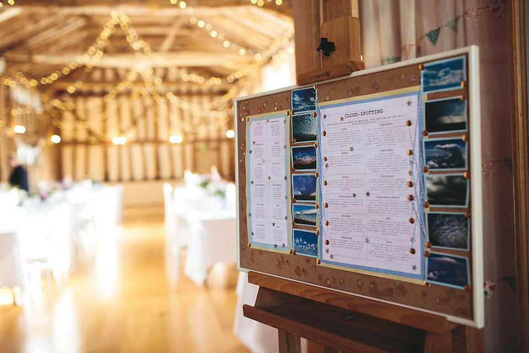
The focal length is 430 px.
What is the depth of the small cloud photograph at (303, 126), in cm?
166.3
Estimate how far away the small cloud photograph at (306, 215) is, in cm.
167.1
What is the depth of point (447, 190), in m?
1.278
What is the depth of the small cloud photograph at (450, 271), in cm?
127.1
